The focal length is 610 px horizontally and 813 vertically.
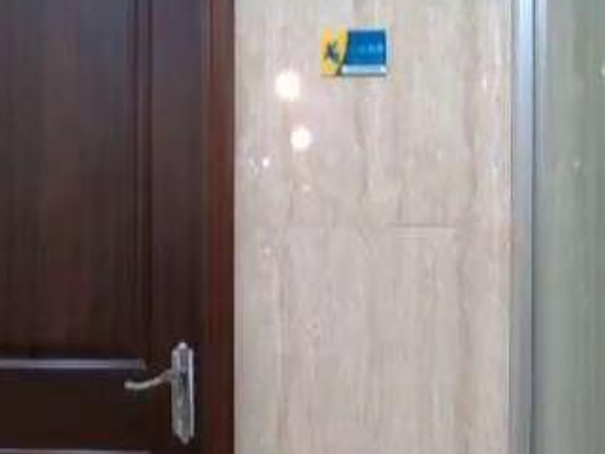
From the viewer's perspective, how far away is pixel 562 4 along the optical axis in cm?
109.4

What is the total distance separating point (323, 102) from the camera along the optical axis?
1.176 metres

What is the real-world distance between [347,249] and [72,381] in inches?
23.15

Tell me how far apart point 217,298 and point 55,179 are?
0.399 meters

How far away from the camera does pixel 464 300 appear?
117.3 centimetres

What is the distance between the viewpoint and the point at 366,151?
3.858 ft

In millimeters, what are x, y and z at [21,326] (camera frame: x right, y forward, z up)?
(-568, 1226, -152)

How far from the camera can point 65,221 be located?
1241 mm

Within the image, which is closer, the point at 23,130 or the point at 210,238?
the point at 210,238

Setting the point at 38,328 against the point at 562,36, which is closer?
the point at 562,36

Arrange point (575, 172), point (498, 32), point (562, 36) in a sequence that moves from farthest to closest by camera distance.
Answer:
point (498, 32) → point (562, 36) → point (575, 172)

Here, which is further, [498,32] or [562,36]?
[498,32]

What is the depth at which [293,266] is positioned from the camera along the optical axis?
115.6 cm

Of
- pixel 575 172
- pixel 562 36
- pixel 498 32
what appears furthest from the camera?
pixel 498 32

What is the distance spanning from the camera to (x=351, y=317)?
1.157 meters

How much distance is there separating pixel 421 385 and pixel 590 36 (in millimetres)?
526

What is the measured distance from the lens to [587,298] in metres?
0.922

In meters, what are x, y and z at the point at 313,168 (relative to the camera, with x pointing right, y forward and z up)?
(0.021, 1.169, 0.080)

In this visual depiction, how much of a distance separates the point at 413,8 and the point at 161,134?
0.521 meters

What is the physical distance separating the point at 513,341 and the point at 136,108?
809 mm

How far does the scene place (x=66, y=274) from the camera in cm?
123.3

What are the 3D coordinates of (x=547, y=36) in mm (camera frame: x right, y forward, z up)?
(435, 1128, 250)

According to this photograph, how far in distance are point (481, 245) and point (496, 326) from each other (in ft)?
0.392
